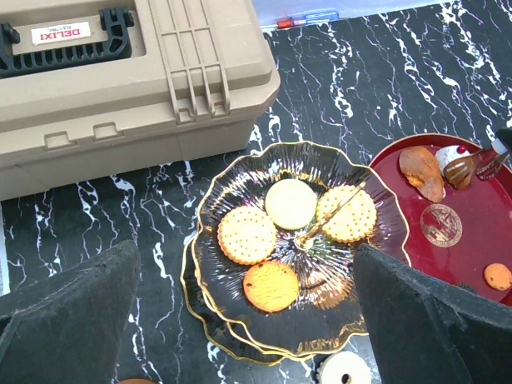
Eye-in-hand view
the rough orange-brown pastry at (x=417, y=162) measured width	5.4 centimetres
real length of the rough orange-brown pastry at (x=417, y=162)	9.7 centimetres
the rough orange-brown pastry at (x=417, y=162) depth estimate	58.0 centimetres
